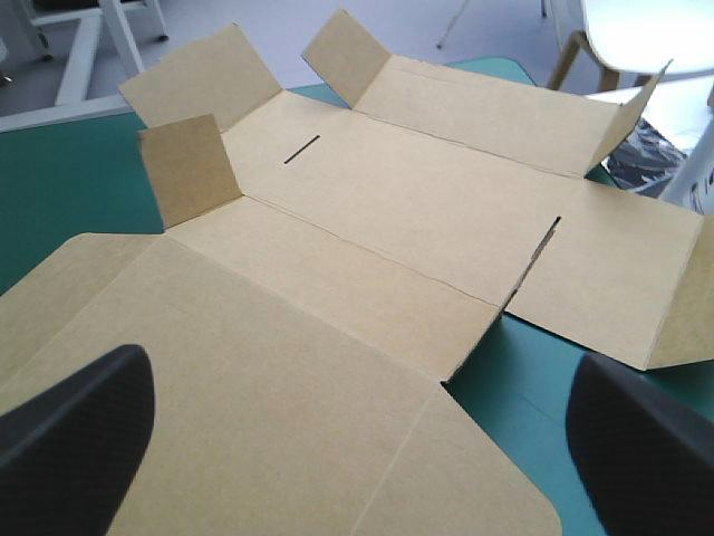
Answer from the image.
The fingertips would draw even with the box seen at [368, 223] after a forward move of 377 millimeters.
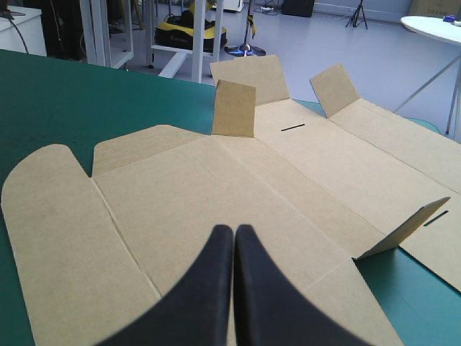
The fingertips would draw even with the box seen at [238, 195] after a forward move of 319 millimeters.
